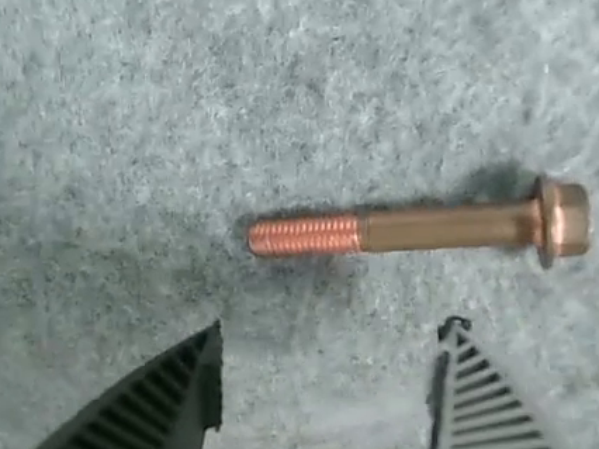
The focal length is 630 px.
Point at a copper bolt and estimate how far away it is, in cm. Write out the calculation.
Location: (411, 230)
Endpoints: (310, 213), (590, 222)
Apparent size = sqrt((590 - 310)^2 + (222 - 213)^2) = 280 px
True size: about 6.0 cm
Depth = focal length * true size / apparent size = 630 * 6.0 / 280 = 13.5 cm
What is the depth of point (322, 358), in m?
0.160
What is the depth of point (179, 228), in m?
0.164
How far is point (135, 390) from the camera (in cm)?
10.8
